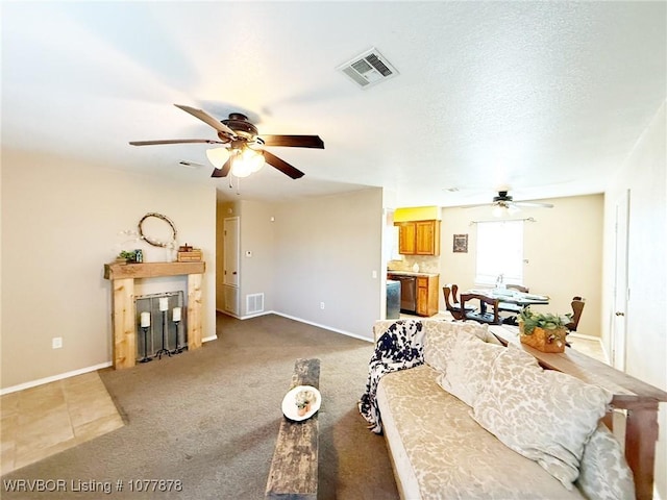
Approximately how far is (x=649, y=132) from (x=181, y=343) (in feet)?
18.5

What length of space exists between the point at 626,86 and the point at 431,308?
5.27 metres

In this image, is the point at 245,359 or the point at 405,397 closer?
the point at 405,397

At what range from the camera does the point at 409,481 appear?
1.38m

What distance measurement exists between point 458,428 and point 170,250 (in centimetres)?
414

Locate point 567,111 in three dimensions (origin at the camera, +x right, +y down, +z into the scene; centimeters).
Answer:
(163, -96, 182)

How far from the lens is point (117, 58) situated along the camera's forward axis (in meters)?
1.35

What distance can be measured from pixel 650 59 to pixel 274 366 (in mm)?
4066

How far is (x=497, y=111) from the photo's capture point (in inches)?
72.7

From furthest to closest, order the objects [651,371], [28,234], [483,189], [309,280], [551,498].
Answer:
[309,280] → [483,189] → [28,234] → [651,371] → [551,498]

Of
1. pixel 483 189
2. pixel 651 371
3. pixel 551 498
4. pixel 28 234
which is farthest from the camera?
pixel 483 189

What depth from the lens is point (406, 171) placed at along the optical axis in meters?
3.37

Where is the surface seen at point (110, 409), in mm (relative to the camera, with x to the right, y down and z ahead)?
(-2145, 1542, 2523)

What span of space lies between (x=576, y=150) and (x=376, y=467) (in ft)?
11.0

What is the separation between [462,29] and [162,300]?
432cm

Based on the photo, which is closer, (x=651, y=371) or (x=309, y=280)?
(x=651, y=371)

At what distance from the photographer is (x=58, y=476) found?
1.79m

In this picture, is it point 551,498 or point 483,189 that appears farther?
point 483,189

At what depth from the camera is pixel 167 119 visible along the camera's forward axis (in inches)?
79.2

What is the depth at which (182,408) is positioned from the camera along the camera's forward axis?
8.35 ft

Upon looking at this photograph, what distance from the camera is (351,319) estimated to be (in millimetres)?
4754

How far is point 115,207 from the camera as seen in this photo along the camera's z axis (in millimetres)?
3500

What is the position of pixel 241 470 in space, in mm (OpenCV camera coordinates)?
(-655, 1566, 1859)
